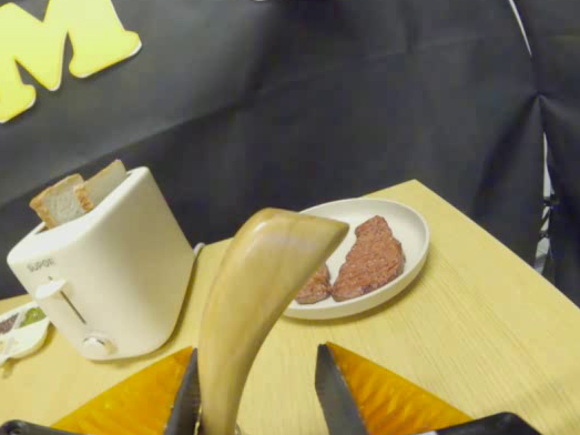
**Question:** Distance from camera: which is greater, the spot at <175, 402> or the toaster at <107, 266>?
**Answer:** the toaster at <107, 266>

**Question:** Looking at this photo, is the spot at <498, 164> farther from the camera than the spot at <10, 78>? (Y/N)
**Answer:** Y

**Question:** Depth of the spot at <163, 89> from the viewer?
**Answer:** 21.4 in

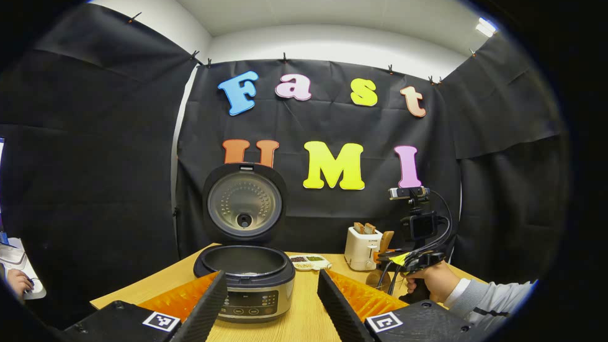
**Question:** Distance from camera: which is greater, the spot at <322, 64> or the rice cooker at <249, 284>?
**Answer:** the spot at <322, 64>

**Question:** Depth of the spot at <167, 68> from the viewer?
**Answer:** 33.5 in

